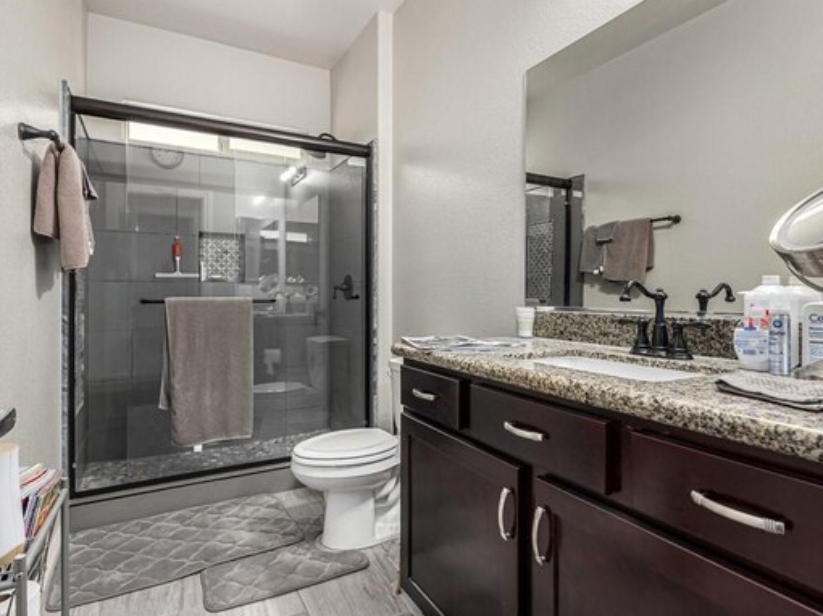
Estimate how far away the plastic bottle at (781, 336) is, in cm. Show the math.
Edges: (783, 305), (783, 375)
True span: about 13.8 cm
Span in the image = 375 - 305 = 70 px
Focal length: about 490 px
Distance from the camera = focal length * true span / span in the image = 490 * 13.8 / 70 = 96.6 cm
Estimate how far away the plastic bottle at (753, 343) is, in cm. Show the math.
Edges: (751, 309), (751, 370)
True span: about 12.8 cm
Span in the image = 370 - 309 = 61 px
Distance from the camera = focal length * true span / span in the image = 490 * 12.8 / 61 = 102.8 cm
